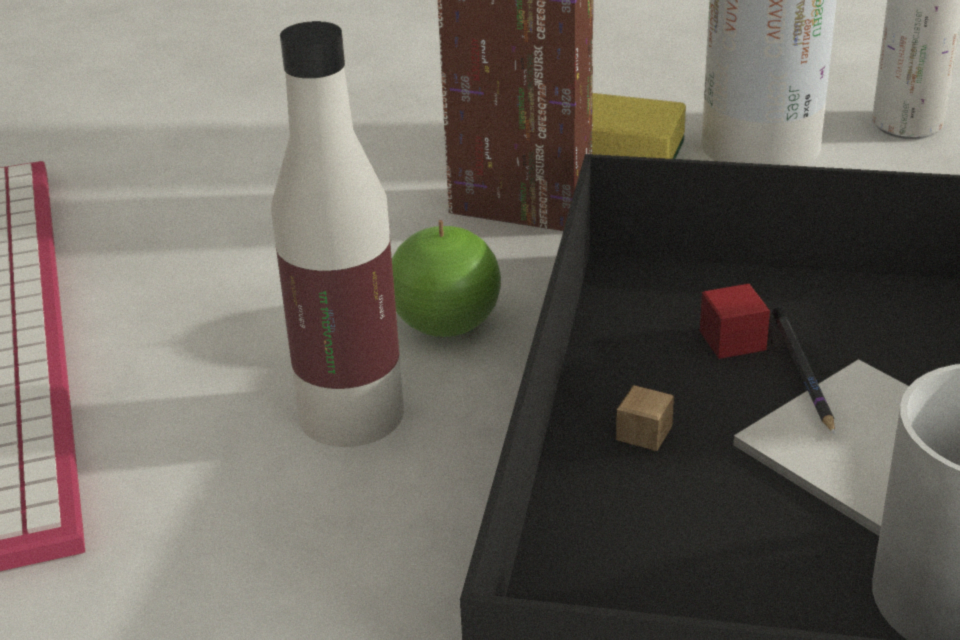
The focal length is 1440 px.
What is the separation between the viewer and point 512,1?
2.966ft

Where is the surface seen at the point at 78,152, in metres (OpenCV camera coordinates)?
(-0.310, -0.129, 1.110)

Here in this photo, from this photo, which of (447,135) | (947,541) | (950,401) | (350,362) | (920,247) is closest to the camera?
(947,541)

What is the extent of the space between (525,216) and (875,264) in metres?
0.235

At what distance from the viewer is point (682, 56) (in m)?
1.221

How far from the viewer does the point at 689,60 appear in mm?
1213

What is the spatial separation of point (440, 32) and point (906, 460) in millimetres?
450

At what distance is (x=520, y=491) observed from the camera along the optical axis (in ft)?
2.344

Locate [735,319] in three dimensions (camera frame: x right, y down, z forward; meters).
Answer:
(0.148, 0.000, 0.834)

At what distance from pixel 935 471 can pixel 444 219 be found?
0.472 metres

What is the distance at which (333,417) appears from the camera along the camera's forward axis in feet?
2.579

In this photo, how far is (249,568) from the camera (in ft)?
2.359

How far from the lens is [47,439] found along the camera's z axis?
78.4 cm

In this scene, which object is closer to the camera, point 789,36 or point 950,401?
point 950,401

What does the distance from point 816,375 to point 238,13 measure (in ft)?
2.392

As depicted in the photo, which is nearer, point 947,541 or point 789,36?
point 947,541

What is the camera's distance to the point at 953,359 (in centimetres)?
84.0

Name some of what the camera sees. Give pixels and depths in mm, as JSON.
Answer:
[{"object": "pencil", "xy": [804, 369], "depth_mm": 818}, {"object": "bottle", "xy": [334, 254], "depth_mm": 728}]
